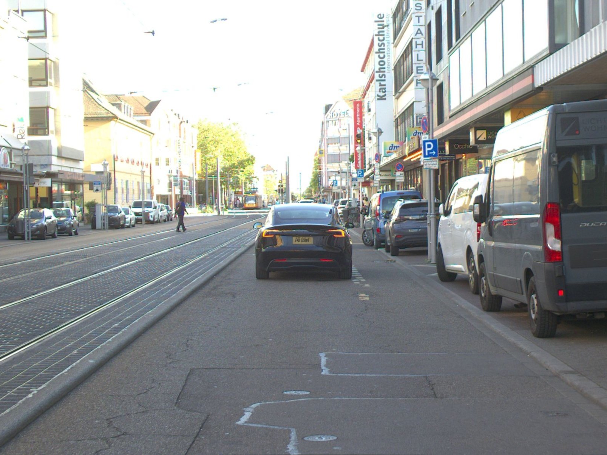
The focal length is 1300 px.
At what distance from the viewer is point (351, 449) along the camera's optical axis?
7.97 m

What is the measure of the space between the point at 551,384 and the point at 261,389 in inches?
96.0

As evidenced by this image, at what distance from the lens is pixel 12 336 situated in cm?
1407

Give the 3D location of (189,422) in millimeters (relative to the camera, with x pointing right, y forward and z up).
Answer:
(-772, 8849, -1315)

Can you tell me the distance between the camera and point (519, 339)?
14.1 meters

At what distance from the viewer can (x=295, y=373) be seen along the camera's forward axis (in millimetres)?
11288

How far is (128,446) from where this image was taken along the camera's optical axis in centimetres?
807

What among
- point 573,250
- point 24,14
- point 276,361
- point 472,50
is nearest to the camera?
point 276,361

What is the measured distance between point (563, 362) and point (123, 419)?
4.68 metres

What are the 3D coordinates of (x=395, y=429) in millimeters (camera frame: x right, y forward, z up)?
(613, 8677, -1341)

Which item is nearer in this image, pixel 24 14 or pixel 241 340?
pixel 241 340

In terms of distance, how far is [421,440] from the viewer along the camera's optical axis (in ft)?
27.2

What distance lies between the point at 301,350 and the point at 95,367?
2.51 meters

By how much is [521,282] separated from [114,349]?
5.10 metres

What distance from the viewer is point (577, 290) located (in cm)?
1293

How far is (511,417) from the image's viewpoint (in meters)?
9.14

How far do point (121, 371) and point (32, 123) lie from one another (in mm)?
64725

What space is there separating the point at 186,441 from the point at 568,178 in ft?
20.1

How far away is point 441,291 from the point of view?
69.8 feet

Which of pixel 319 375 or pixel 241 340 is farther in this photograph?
pixel 241 340

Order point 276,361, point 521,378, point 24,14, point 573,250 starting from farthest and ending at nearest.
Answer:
1. point 24,14
2. point 573,250
3. point 276,361
4. point 521,378

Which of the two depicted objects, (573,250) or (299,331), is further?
(299,331)

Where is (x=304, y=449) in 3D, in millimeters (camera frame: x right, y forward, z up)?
(8, 7968, -1350)
